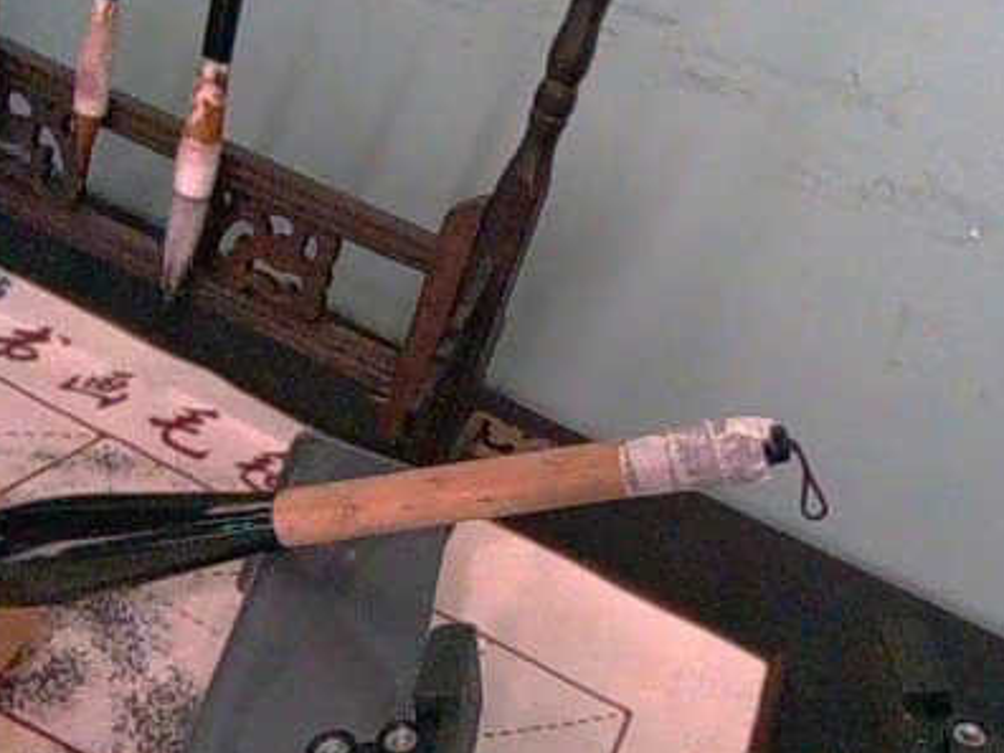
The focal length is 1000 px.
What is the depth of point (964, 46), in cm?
36.2
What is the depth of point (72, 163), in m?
0.331
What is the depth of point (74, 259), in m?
0.421
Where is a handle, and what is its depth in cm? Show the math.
Position in the image: (716, 452)
Edges: (275, 516), (775, 445)
Size in pixels = sqrt((775 - 275)**2 + (516 - 445)**2) = 505 px
True size ~ 11.3 cm
Depth = focal length * true size / size in pixels = 1000 * 11.3 / 505 = 22.4 cm
